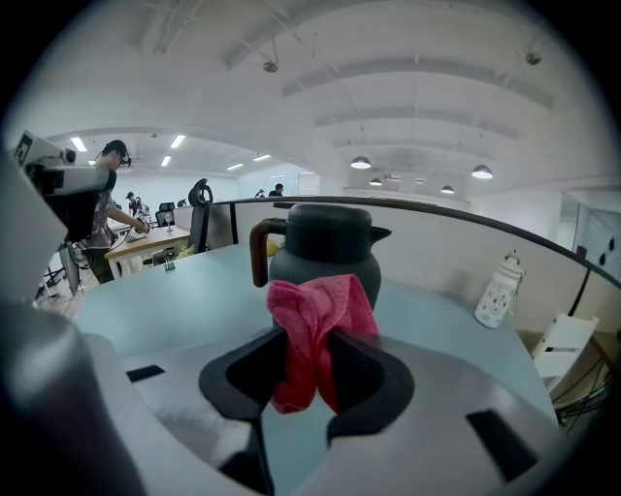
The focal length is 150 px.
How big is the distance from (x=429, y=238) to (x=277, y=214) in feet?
1.950

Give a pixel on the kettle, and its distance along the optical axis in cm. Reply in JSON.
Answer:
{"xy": [324, 252], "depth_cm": 12.6}

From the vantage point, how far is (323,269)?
12.7 cm

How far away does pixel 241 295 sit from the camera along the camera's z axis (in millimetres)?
346

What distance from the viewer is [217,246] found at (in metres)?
1.038

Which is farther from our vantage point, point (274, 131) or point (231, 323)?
point (274, 131)

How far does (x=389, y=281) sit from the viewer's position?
0.456 meters

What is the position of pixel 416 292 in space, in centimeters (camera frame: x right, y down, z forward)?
(32.9, 12.2, 38.9)

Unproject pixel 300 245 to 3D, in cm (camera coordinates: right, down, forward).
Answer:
(-1.0, -0.7, 13.4)

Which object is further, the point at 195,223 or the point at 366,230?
the point at 195,223

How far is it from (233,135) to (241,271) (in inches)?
121.32

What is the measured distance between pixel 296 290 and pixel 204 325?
27.4 centimetres

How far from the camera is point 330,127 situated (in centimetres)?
342.8

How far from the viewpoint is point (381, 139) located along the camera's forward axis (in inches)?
143.34

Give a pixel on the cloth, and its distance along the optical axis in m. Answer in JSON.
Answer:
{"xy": [316, 334], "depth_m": 0.088}

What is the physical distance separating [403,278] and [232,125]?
135.05 inches

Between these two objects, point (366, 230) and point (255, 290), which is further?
point (255, 290)

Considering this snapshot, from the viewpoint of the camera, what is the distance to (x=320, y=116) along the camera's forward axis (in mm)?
3029

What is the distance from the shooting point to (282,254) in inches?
6.01
